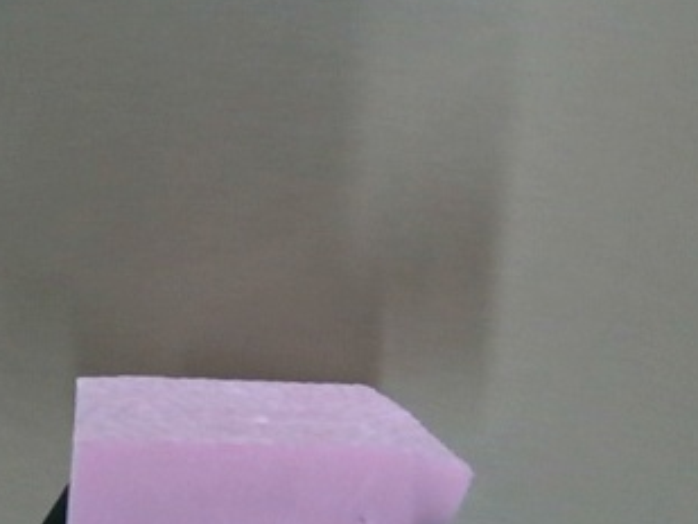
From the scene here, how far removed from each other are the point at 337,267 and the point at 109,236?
4.9 cm

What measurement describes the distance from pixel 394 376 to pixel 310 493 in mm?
64

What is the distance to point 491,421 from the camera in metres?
0.196

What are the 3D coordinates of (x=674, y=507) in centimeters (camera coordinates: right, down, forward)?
(7.3, 5.5, 20.3)

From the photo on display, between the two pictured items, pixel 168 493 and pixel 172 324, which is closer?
pixel 168 493

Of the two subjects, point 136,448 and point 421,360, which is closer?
point 136,448

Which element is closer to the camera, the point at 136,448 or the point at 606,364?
the point at 136,448

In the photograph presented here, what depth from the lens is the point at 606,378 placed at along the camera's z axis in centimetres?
19.8

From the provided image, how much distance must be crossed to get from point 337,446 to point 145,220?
7.5 centimetres

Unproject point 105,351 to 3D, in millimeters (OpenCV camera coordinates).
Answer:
(-52, 19, 185)

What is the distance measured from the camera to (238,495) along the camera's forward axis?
128 millimetres

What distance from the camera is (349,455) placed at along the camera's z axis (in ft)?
0.436

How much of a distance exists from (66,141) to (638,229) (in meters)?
0.125

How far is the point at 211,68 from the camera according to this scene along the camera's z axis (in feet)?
0.598

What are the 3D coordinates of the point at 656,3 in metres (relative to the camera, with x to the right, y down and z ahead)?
(0.067, -0.056, 0.191)

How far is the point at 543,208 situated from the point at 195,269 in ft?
0.251

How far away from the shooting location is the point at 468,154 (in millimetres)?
190

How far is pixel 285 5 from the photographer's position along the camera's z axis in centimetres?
18.3

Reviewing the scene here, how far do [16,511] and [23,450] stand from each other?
14mm

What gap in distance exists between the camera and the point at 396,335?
0.192 meters

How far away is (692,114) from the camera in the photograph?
0.195m
